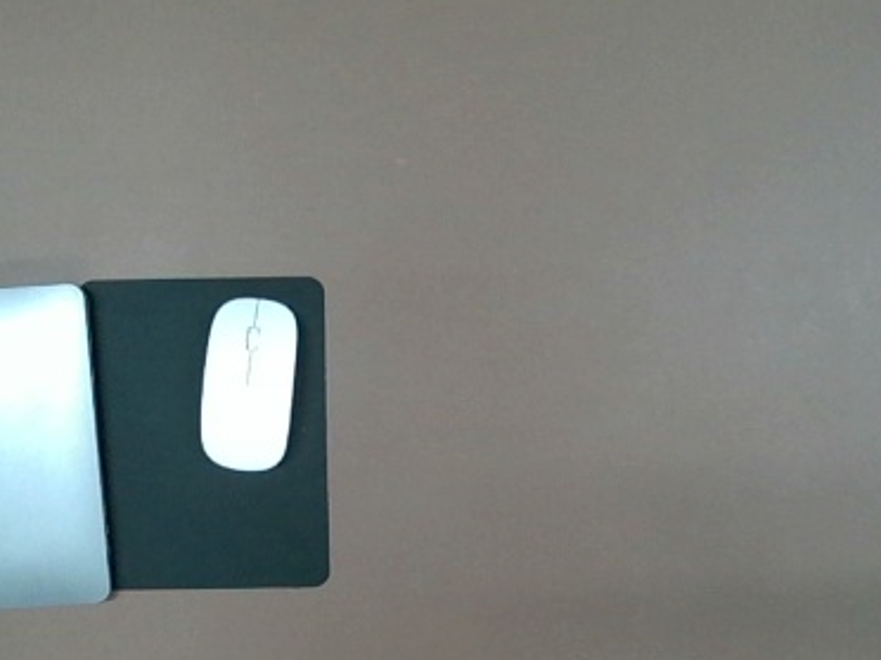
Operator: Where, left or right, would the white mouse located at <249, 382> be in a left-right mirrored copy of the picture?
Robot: right
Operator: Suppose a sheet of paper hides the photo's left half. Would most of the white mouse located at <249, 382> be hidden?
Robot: yes
